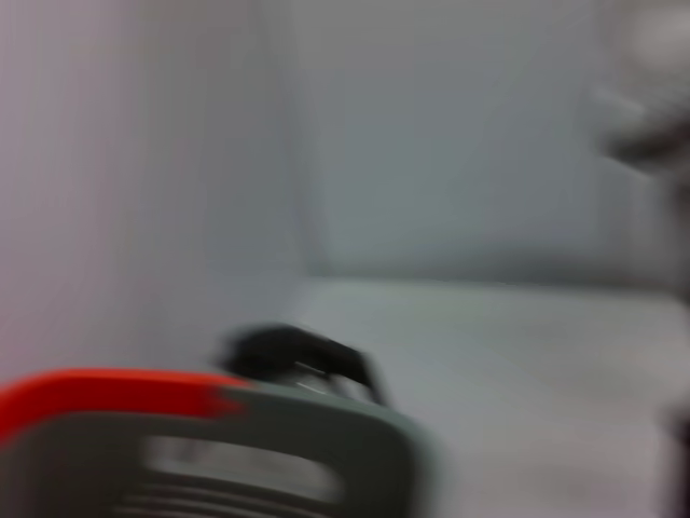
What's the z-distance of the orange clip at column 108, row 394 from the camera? 380 mm
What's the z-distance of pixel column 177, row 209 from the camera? 547 mm
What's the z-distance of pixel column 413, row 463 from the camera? 322 mm
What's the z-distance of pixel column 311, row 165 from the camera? 818 mm
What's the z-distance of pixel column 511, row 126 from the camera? 799 mm
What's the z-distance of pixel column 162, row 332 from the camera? 534 mm
